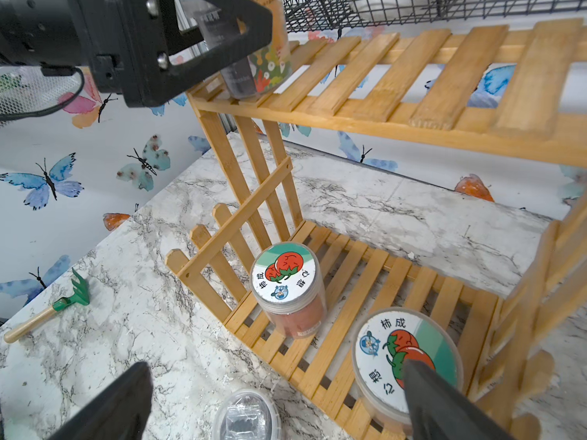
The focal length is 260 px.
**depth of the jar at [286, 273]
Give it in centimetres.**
30.1

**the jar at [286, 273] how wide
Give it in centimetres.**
7.8

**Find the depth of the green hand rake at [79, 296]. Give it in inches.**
19.6

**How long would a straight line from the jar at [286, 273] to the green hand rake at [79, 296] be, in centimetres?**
43.5

